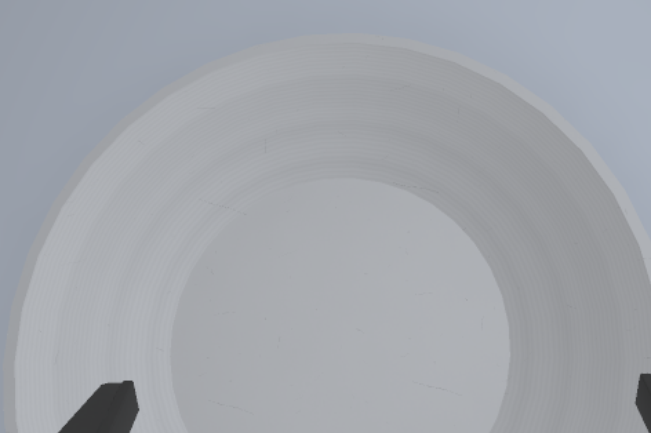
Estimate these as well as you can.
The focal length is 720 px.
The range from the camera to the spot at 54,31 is 9.3 in.
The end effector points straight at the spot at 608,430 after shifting 2.1 in right and 1.8 in down.
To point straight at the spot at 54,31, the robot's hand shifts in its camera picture up.
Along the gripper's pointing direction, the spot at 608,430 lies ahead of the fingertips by 1.6 in.
